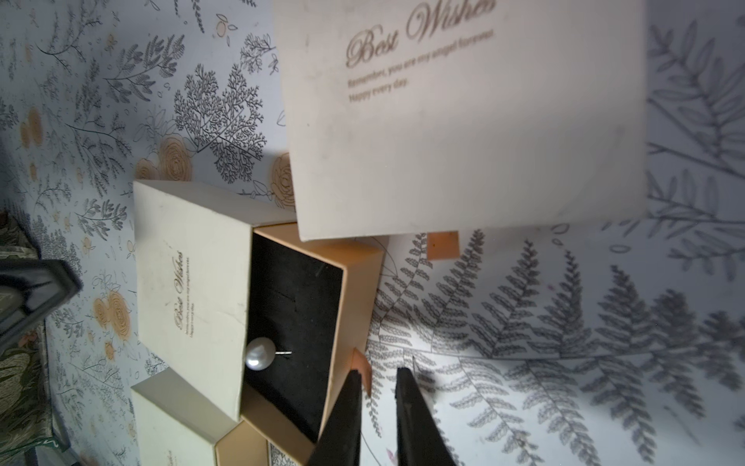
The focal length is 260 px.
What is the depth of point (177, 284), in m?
0.135
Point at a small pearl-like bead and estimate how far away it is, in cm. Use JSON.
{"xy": [260, 350], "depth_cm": 12.1}
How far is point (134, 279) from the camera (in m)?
0.232
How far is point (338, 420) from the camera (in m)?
0.071
